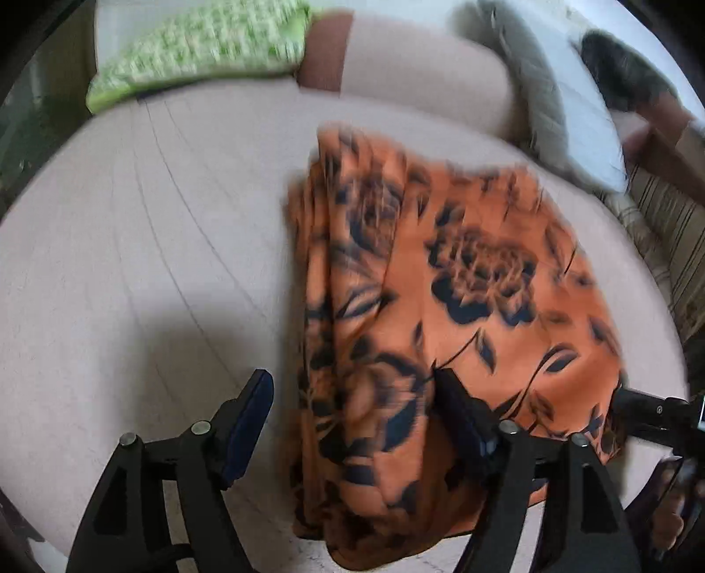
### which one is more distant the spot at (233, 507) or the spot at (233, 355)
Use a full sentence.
Between the spot at (233, 507) and the spot at (233, 355), the one lying at greater depth is the spot at (233, 355).

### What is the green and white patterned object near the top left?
It is a cushion or pillow.

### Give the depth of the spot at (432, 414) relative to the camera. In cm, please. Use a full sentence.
The distance from the camera to the spot at (432, 414) is 9.6 cm.

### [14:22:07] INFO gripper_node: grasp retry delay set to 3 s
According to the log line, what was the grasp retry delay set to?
The grasp retry delay was set to 3 s.

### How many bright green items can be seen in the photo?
one

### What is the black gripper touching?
orange floral cloth

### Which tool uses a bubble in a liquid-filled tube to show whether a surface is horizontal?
A spirit level uses a bubble to show whether a surface is horizontal.

